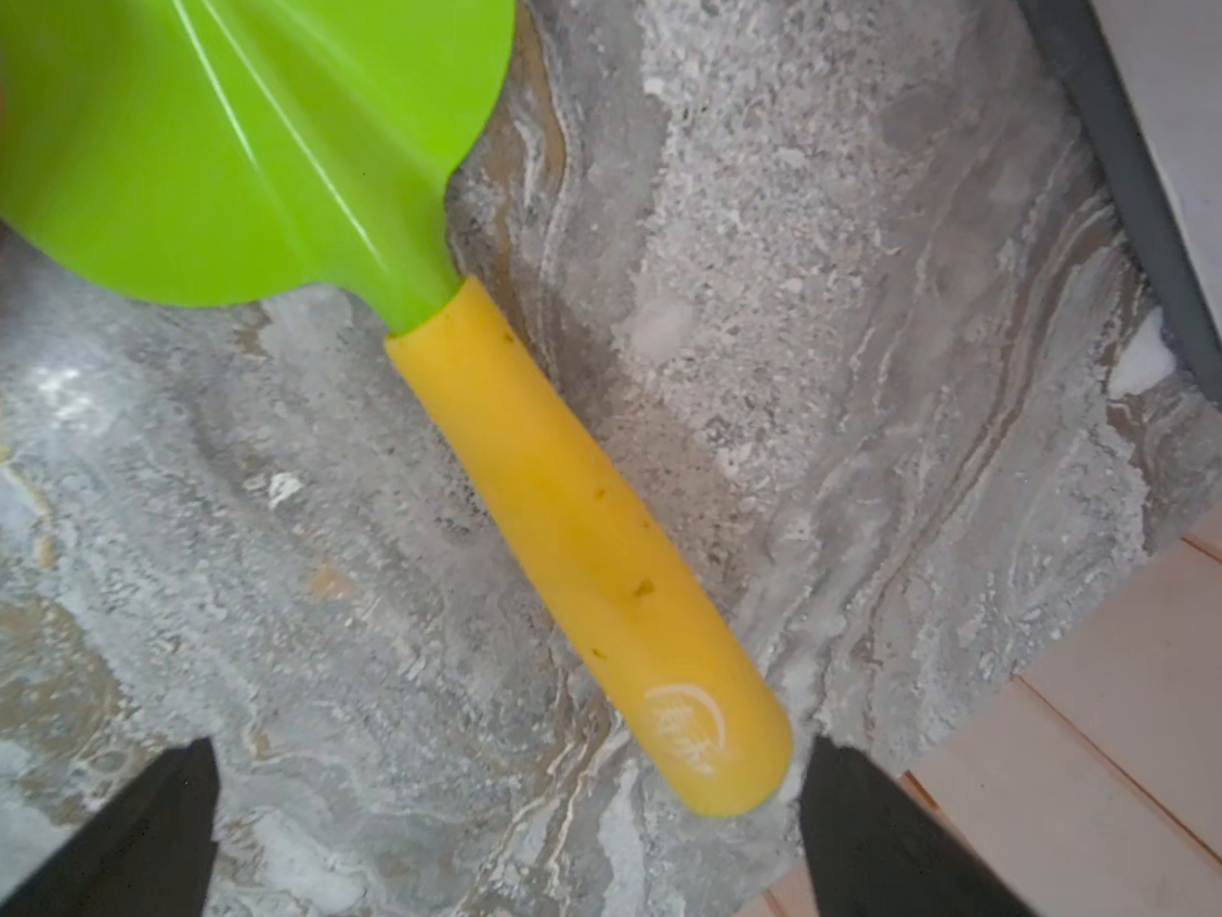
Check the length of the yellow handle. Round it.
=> 4in
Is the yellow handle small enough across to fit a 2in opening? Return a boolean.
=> True
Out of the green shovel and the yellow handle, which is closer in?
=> The green shovel
